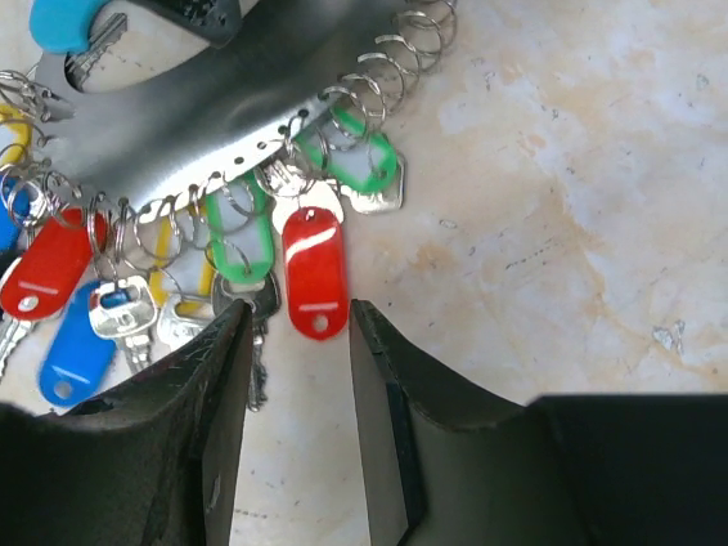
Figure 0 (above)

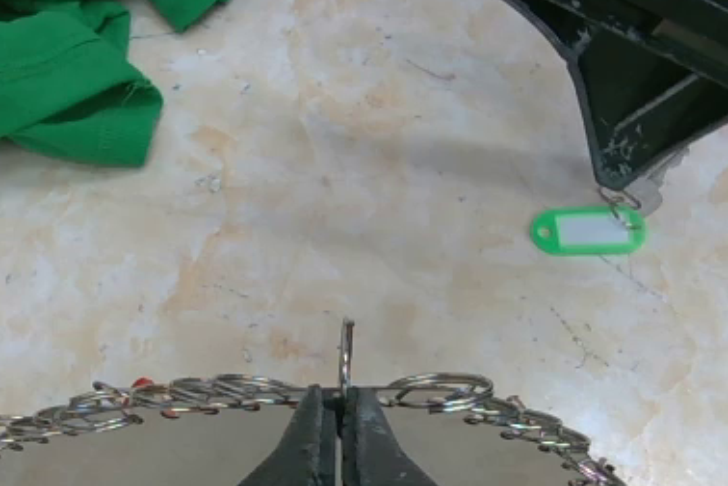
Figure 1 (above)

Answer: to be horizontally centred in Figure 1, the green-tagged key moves left.
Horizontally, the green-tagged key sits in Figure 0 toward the left.
